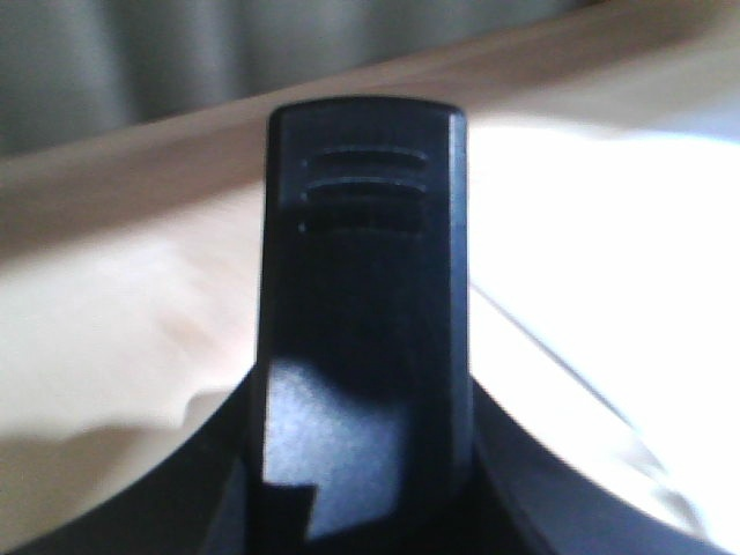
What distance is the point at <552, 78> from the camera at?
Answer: about 0.392 metres
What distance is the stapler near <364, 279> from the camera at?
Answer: about 0.089 metres
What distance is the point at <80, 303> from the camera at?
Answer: about 0.247 metres
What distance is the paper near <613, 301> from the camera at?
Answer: about 0.247 metres
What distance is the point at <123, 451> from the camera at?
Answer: about 0.199 metres
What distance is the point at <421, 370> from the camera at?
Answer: about 0.086 metres
